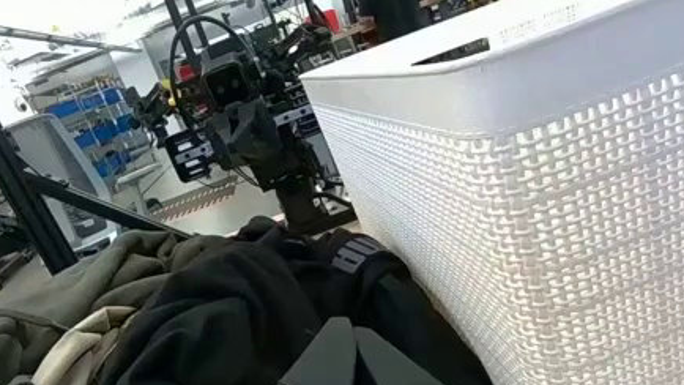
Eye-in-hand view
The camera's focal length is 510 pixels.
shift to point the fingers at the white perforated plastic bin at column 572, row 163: Right 7.3 centimetres, up 3.2 centimetres.
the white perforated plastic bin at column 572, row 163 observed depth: 15.6 centimetres.
